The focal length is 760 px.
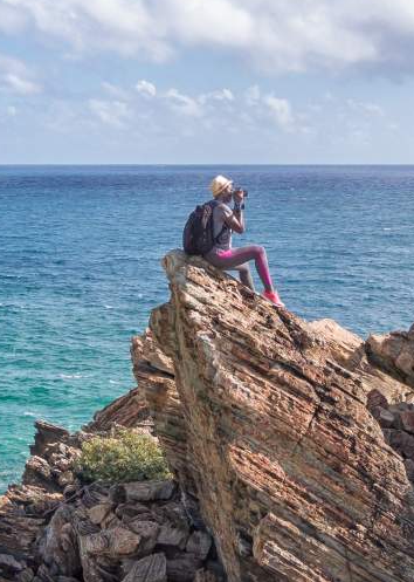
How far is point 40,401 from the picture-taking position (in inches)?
2280

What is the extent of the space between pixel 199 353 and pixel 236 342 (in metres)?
0.86

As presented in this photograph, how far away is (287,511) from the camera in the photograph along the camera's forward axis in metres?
15.8

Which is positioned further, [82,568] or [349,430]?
[82,568]

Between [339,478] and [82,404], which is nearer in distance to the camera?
[339,478]

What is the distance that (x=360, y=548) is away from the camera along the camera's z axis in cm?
1564

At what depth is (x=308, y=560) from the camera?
15576mm

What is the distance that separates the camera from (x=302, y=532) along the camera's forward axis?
15.7m

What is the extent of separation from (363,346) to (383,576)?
387 inches

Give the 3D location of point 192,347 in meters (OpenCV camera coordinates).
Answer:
(-0.32, 1.29, 17.38)

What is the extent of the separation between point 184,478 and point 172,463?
580 millimetres

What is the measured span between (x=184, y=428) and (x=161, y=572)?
449 cm

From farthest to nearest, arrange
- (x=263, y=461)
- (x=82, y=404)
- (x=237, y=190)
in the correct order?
(x=82, y=404), (x=237, y=190), (x=263, y=461)

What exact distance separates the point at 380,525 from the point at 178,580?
5972 mm

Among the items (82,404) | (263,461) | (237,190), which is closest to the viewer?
(263,461)

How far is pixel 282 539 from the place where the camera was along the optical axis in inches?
615

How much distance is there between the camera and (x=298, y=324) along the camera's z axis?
18.1m

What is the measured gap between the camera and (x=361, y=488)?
1619cm

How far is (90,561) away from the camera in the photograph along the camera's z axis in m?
19.3

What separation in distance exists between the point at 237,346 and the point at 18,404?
143ft

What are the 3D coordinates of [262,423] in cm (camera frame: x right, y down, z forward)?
(119, 284, 1621)

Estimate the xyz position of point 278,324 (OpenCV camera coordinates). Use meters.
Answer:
(1.69, 0.81, 17.89)
